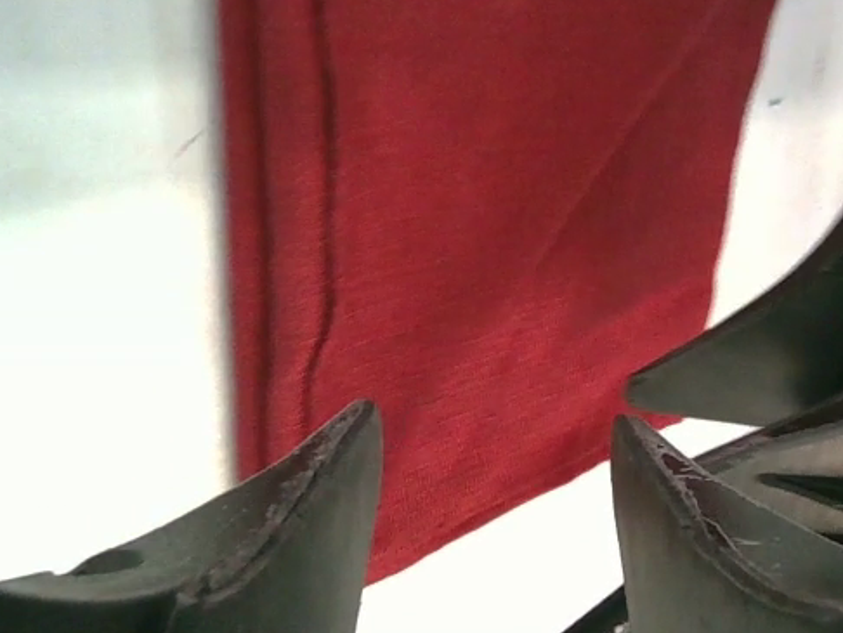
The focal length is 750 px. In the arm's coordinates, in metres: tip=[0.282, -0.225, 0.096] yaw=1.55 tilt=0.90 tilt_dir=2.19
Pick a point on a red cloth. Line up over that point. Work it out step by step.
Red cloth: at (491, 70)
Spot straight below the gripper: (281, 327)
Gap right in the image: about 0.080 m
Gap up in the image: about 0.063 m
Image right, in the arm's axes = (cos(yaw), sin(yaw)) = (cos(1.55), sin(1.55)) = (0.021, 1.000)
Image up, in the arm's axes = (-sin(yaw), cos(yaw)) = (-1.000, 0.021)
Move = gap right * image right + gap up * image up = 0.080 * (0.021, 1.000) + 0.063 * (-1.000, 0.021) = (-0.061, 0.081) m
Target = tip + move = (0.282, -0.225) + (-0.061, 0.081) = (0.221, -0.144) m
Length of the move = sqrt((-0.061)^2 + 0.081^2) = 0.101 m
Lined up already (within 0.02 m)? 0.101 >= 0.02, so no
